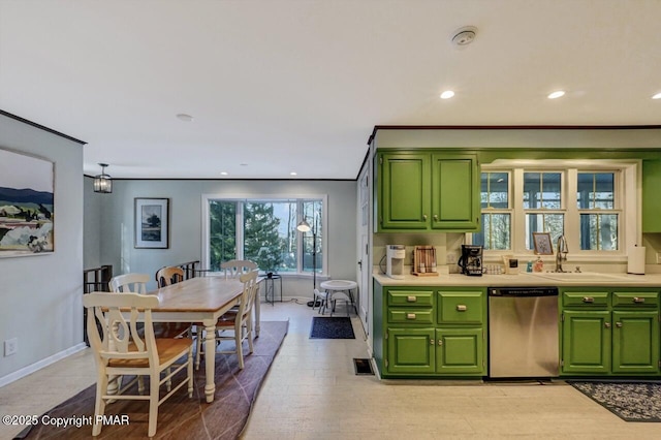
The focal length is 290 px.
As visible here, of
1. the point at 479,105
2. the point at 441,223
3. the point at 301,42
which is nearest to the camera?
the point at 301,42

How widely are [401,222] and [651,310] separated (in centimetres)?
234

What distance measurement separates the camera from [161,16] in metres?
1.49

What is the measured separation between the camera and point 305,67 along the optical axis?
194cm

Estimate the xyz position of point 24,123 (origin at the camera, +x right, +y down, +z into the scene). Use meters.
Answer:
(-3.02, -0.95, 2.88)

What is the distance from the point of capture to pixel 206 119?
283 cm

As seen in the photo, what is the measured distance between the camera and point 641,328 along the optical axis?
264 centimetres

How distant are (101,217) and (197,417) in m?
5.31

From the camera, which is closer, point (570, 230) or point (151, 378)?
point (151, 378)

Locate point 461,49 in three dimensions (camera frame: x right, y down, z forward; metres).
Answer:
(0.78, -1.02, 1.74)

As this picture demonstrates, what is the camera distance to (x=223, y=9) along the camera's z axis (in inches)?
56.7

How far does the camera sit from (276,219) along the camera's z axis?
20.3 ft

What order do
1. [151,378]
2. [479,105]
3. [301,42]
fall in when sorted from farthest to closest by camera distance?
[479,105] > [151,378] > [301,42]

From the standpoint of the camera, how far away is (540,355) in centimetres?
268

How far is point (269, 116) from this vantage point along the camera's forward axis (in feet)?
9.00

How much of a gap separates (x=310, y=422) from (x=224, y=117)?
8.84 ft

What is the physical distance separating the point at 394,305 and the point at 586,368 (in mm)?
1847

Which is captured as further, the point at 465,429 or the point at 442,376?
the point at 442,376

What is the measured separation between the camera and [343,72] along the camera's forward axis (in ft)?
6.57

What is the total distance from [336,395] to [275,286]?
3733 millimetres

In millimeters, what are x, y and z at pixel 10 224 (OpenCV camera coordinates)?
(-3032, 44, 2771)

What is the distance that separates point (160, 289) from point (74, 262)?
1206 millimetres

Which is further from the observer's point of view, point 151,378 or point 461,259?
point 461,259
